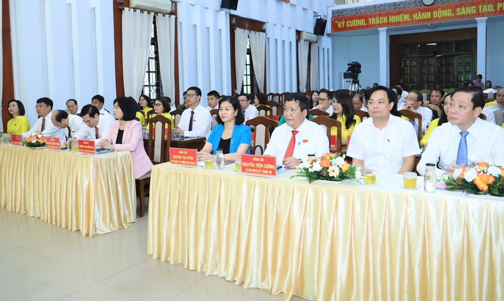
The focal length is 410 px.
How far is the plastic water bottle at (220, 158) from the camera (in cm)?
244.9
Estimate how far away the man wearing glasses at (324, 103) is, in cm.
500.4
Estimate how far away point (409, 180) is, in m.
1.826
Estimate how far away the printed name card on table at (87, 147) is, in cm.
325.4
